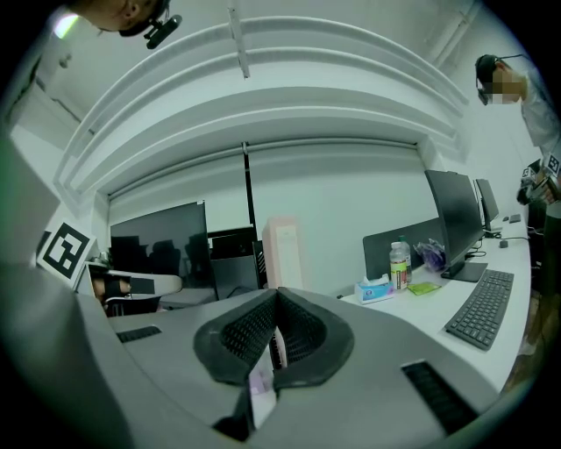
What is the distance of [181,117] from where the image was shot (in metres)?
0.69

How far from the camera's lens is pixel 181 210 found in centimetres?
40.2

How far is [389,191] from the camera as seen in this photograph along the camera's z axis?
832 millimetres

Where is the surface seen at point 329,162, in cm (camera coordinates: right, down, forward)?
(37.4, -43.4, 88.0)

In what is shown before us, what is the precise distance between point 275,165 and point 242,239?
55.6cm

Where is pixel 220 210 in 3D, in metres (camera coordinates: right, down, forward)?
(-0.385, -0.082, 0.848)

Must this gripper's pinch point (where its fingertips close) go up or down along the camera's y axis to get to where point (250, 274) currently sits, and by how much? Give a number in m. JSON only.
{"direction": "down", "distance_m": 0.158}

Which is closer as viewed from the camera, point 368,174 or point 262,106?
point 262,106

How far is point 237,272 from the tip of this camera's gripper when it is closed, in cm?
45.5

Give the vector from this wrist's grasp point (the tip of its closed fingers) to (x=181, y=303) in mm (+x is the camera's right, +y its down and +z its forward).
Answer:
(-334, 238, 259)

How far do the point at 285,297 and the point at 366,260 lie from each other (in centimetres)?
57.5

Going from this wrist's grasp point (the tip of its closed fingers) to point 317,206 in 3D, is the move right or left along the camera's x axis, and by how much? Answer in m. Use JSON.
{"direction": "right", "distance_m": 0.264}

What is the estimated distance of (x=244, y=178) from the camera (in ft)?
2.88

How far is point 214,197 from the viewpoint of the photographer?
863 mm

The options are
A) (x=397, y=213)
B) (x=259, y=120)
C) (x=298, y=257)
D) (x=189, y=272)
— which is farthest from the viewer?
(x=397, y=213)

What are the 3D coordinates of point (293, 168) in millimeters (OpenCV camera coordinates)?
(108, -371, 877)

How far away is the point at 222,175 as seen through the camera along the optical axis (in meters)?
0.89

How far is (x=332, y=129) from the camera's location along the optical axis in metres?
0.83

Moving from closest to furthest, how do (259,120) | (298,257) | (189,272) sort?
1. (298,257)
2. (189,272)
3. (259,120)

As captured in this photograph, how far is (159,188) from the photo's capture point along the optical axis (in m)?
0.89

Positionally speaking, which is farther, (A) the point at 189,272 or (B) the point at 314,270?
(B) the point at 314,270

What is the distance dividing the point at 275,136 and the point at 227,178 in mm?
463

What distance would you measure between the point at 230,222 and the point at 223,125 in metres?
0.64

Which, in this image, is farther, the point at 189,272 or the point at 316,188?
the point at 316,188

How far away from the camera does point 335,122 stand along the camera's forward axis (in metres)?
0.76

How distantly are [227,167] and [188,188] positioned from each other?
1.114 feet

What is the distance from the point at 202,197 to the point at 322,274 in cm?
95.8
